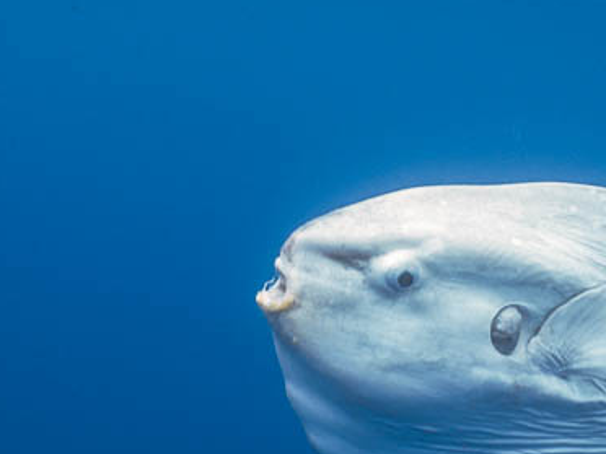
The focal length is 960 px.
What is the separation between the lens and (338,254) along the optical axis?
2.22 m

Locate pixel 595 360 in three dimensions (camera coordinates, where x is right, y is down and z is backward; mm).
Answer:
(680, 310, -2227)

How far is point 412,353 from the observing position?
215 cm

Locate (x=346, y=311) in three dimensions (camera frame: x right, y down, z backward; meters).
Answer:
(0.10, 0.19, -2.17)

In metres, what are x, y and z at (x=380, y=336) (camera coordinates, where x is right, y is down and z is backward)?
(0.17, 0.24, -2.15)

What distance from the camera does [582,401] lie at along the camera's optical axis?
2348mm

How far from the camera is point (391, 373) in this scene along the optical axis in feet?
7.06

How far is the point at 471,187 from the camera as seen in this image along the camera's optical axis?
2622 mm

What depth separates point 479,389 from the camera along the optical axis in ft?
7.21

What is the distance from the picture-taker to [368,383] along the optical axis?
7.09ft

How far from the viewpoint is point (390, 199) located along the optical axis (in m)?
2.39

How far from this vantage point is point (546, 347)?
7.42 feet
